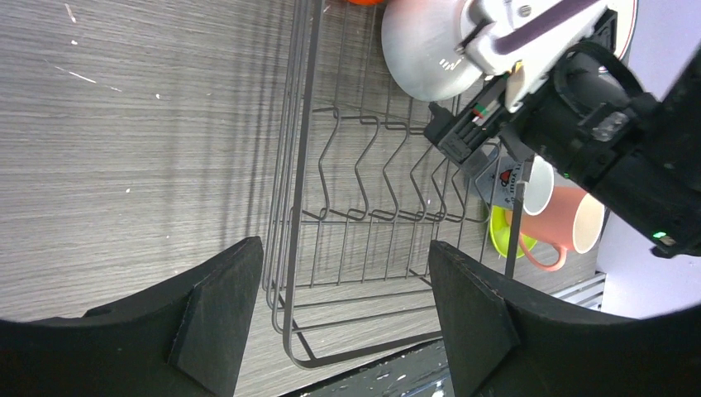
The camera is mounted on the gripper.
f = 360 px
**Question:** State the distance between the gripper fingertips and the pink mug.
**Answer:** 39.6 centimetres

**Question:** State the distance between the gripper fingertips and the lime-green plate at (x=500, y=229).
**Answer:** 41.6 centimetres

